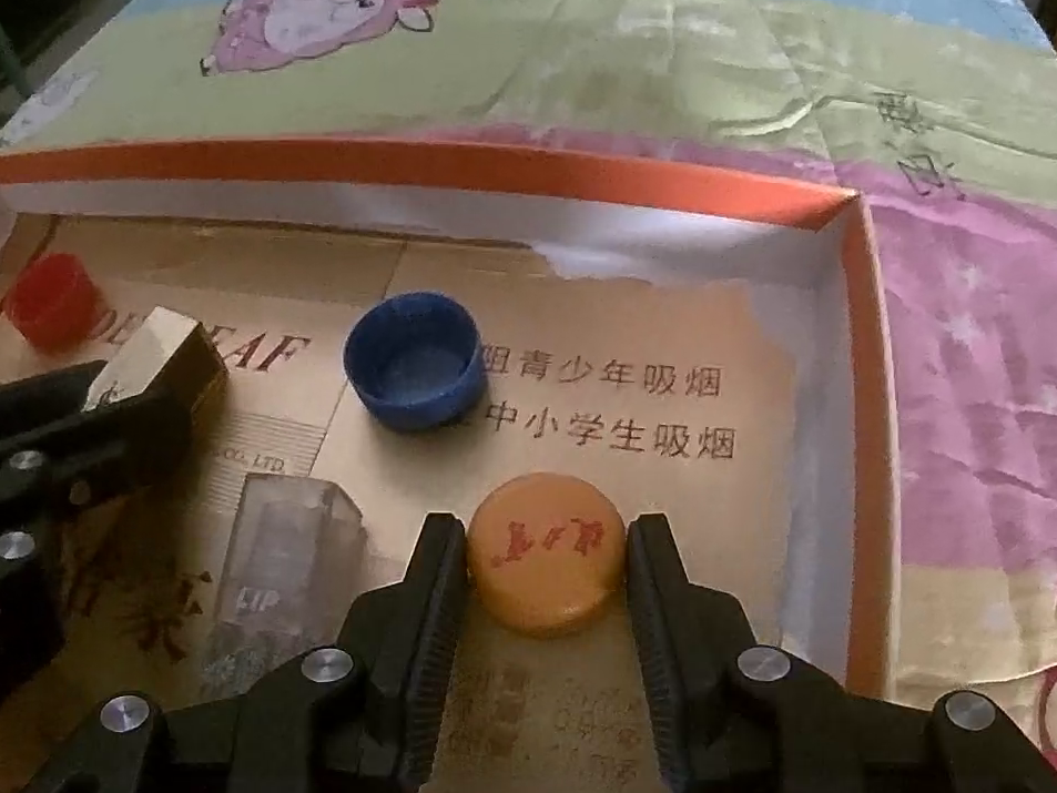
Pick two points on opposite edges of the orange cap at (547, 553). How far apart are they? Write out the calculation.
Physical span ≈ 3.0 cm
Edges: (547, 471), (547, 637)
Apparent span = 637 - 471 = 166 px
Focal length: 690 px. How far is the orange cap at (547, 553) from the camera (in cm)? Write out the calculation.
Depth = focal length · physical span / apparent span = 690 · 3.0 / 166 = 12.5 cm
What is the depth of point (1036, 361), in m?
0.152
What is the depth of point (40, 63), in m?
1.708
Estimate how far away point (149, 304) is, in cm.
17.4
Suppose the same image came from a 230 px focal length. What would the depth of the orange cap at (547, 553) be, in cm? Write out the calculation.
Depth = focal length · physical span / apparent span = 230 · 3.0 / 166 = 4.2 cm
